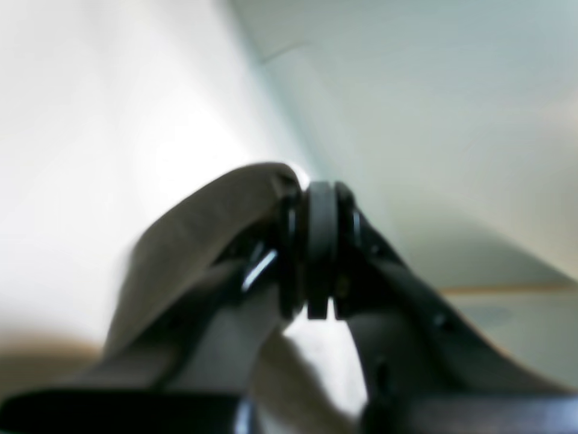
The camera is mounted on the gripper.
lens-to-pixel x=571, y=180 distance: 491 millimeters
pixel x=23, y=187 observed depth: 279 millimeters
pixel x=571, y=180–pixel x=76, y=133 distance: 672 millimeters
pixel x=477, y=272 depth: 692 millimeters
